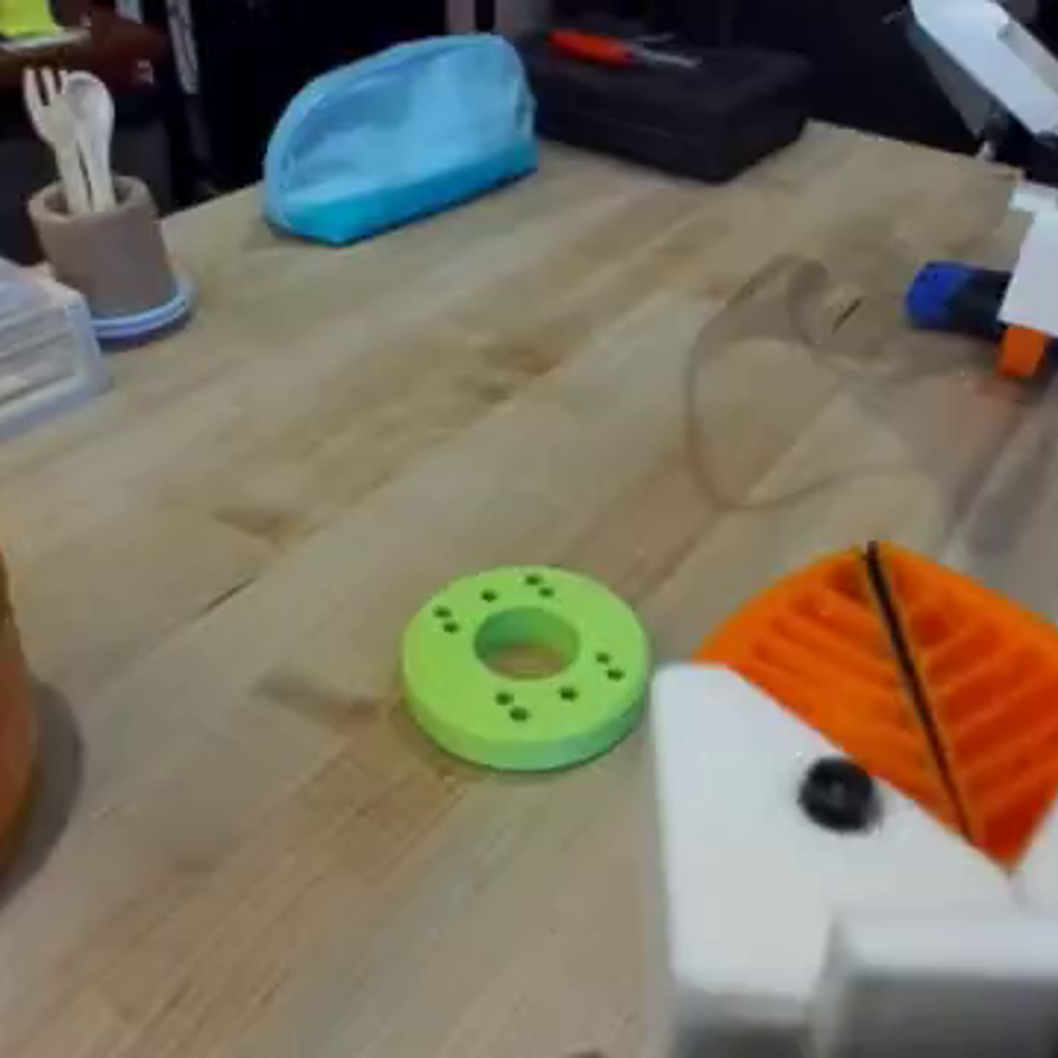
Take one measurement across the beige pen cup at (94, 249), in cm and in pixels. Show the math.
Physical size ≈ 5.5 cm
Opposite edges: (52, 261), (160, 231)
Size in pixels = √((160 - 52)² + (261 - 231)²) = 112 px
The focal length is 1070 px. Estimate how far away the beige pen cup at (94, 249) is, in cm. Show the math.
Distance = focal length × physical size / size in pixels = 1070 × 5.5 / 112 = 52.5 cm
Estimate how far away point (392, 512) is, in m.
0.467
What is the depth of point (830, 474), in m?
0.511
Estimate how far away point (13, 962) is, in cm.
29.8
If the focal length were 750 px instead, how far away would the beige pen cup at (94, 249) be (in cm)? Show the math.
Distance = focal length × physical size / size in pixels = 750 × 5.5 / 112 = 36.8 cm
